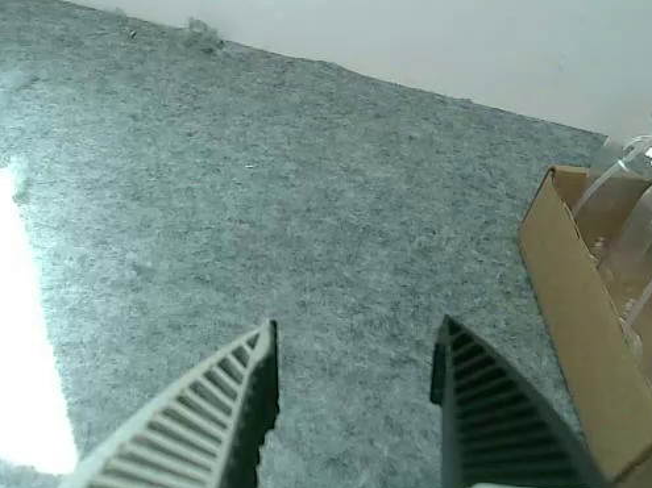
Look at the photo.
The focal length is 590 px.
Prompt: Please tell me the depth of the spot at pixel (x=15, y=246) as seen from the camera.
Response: Estimated at 29.6 centimetres.

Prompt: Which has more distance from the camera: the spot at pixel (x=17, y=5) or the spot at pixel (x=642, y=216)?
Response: That would be the spot at pixel (x=17, y=5).

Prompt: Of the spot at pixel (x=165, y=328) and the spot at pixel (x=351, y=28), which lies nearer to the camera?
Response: The spot at pixel (x=165, y=328), I think.

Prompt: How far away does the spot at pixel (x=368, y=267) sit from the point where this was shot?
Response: 31.5 centimetres, roughly.

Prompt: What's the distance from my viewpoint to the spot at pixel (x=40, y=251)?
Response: 29.6 centimetres, roughly.

